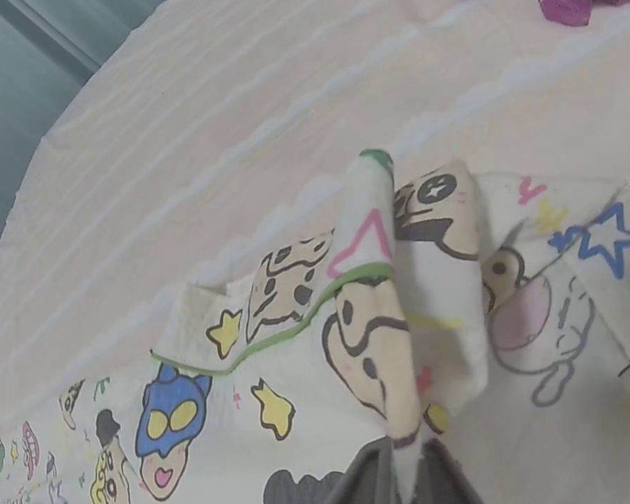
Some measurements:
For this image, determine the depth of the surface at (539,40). 13.7cm
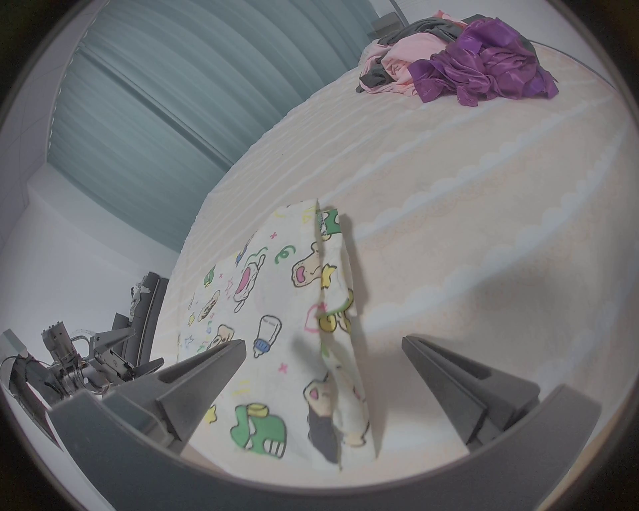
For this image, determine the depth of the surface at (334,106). 40.8cm
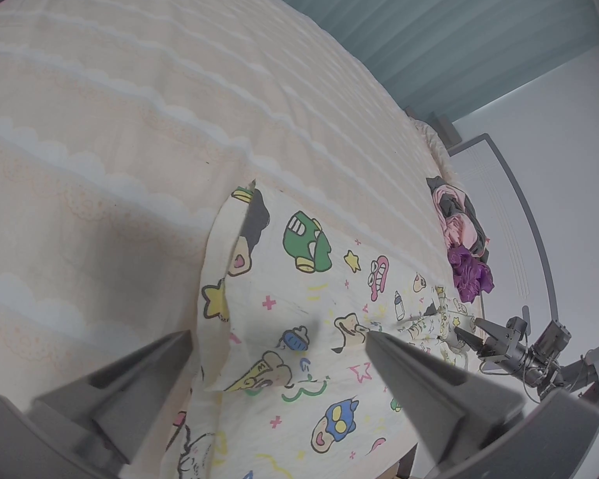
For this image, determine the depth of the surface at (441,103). 128.8cm
